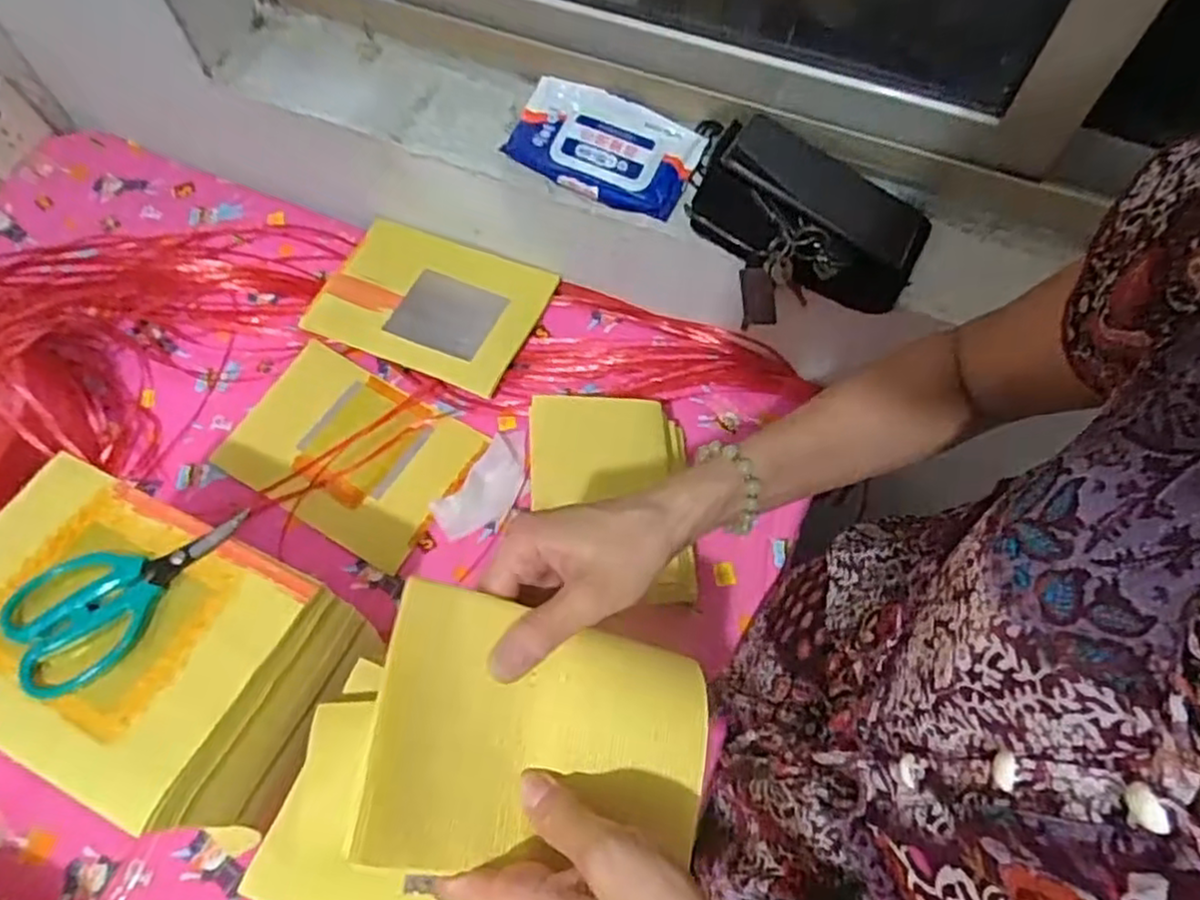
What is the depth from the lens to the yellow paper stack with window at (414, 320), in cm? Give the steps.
Opposite edges: (337, 271), (526, 342)
Real size across the line of sight ~ 21.5 cm
Size in the image = sqrt((526 - 337)**2 + (342 - 271)**2) = 202 px
Focal length ~ 720 px
Depth = focal length * real size / size in the image = 720 * 21.5 / 202 = 76.6 cm
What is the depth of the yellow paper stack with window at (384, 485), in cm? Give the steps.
Opposite edges: (252, 407), (429, 518)
Real size across the line of sight ~ 20.7 cm
Size in the image = sqrt((429 - 252)**2 + (518 - 407)**2) = 209 px
Depth = focal length * real size / size in the image = 720 * 20.7 / 209 = 71.3 cm
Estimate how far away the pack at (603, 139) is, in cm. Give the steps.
Opposite edges: (522, 109), (685, 188)
Real size across the line of sight ~ 16.8 cm
Size in the image = sqrt((685 - 522)**2 + (188 - 109)**2) = 181 px
Depth = focal length * real size / size in the image = 720 * 16.8 / 181 = 66.8 cm
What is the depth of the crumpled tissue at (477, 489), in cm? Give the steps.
Opposite edges: (525, 437), (440, 532)
Real size across the line of sight ~ 12.2 cm
Size in the image = sqrt((525 - 440)**2 + (532 - 437)**2) = 127 px
Depth = focal length * real size / size in the image = 720 * 12.2 / 127 = 69.2 cm
